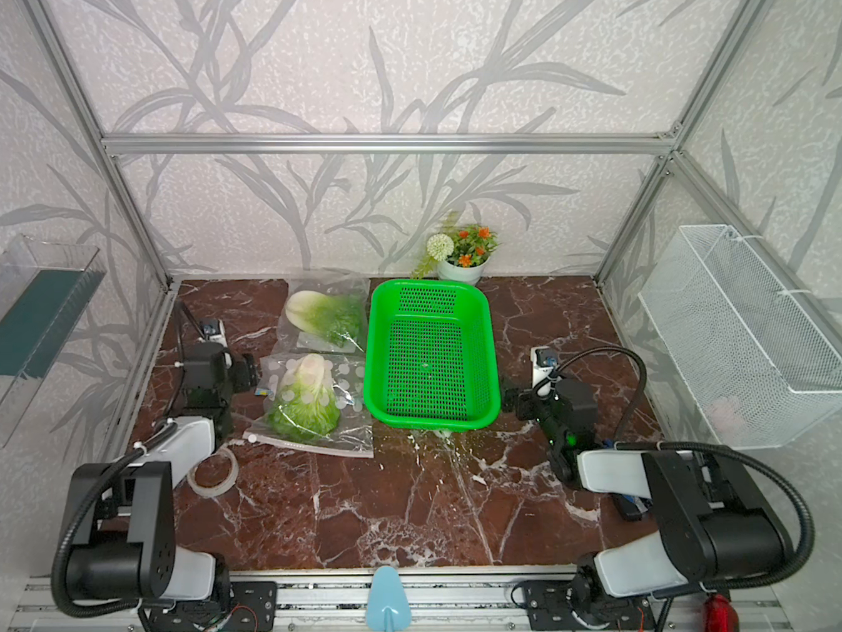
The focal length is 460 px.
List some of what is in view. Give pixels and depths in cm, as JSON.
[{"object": "potted flower plant", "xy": [457, 255], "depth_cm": 110.5}]
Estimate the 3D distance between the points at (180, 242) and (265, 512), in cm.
70.9
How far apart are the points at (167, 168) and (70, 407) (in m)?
0.537
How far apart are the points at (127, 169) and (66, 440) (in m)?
0.580
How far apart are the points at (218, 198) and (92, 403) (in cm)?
52.3
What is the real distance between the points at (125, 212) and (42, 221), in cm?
25.2
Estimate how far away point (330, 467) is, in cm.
90.6
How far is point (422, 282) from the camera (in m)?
1.090
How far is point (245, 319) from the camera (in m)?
1.151
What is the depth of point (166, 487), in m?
0.466
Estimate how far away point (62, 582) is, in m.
0.400
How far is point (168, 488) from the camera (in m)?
0.471
